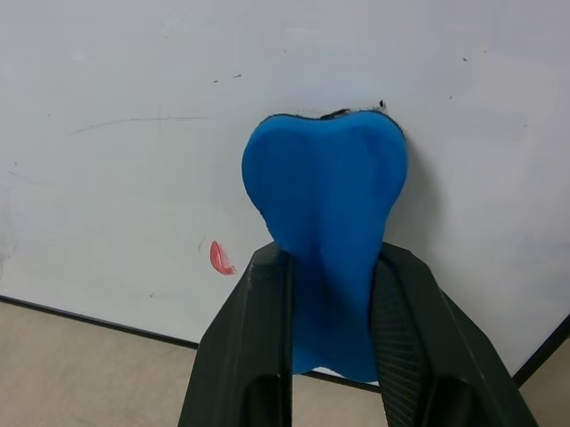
- Quick sanity check: the drawings at (220, 259) more than 300 mm out from the camera?
= no
- dist the spot at pixel (458, 3) to the drawings at (220, 259)? (Unit: mm) Number only.
= 95
- Compute the depth of the spot at pixel (120, 147) in camera coordinates. (Unit: mm) Number only.
= 109
- What distance separates the spot at pixel (381, 41) from the camera? (Unit: mm) Number only.
= 80
- How much distance separates the camera from the eraser at (325, 205)? (Unit: mm) Number only.
= 84
- If you measured straight from the spot at pixel (228, 321) to the eraser at (325, 205) with a ruler, what would you get? (Unit: mm) Number only.
= 31
